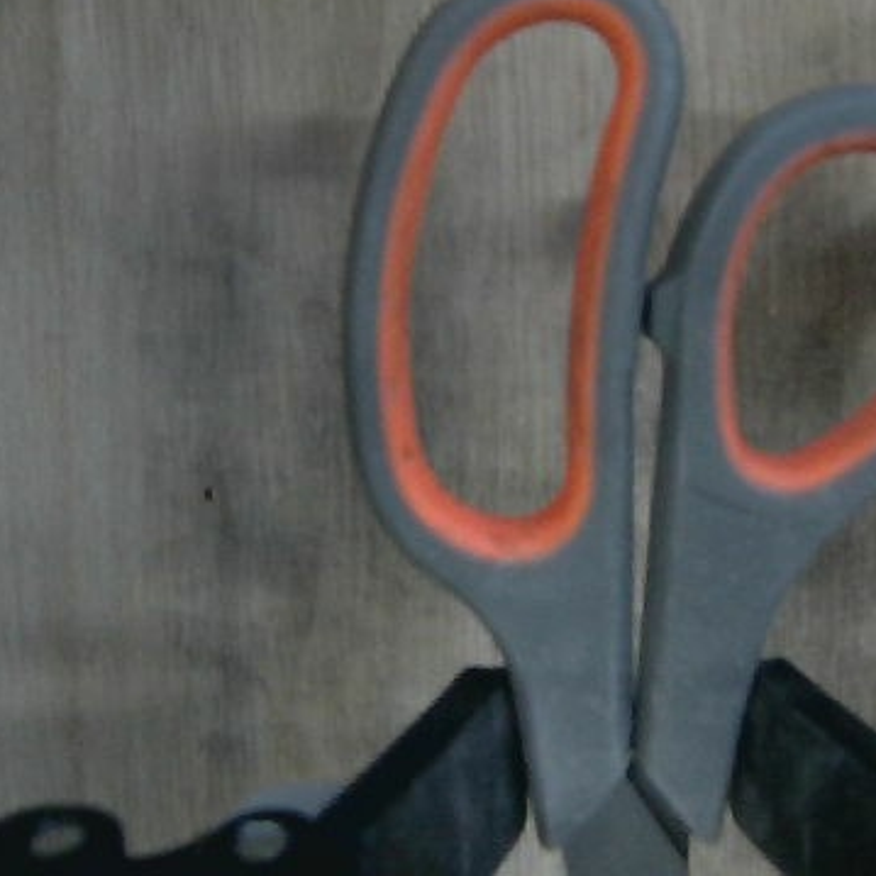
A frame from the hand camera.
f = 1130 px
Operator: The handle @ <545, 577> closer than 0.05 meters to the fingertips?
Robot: Yep.
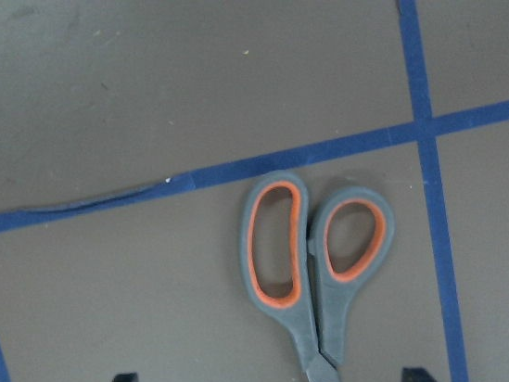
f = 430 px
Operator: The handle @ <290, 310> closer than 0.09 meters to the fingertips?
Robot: Yep.
